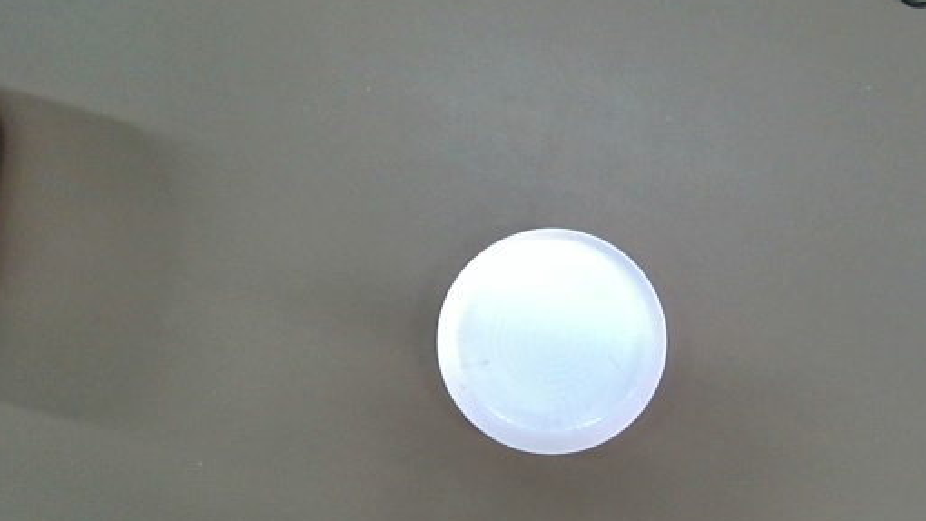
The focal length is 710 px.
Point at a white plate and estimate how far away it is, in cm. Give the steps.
Position in the image: (554, 340)
Opposite edges: (438, 341), (665, 341)
Size in the image = 665 - 438 = 227 px
Real size ≈ 18.4 cm
Depth = focal length * real size / size in the image = 710 * 18.4 / 227 = 57.6 cm
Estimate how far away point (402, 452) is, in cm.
59.9
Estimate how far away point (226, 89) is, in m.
0.56
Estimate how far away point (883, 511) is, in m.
0.60
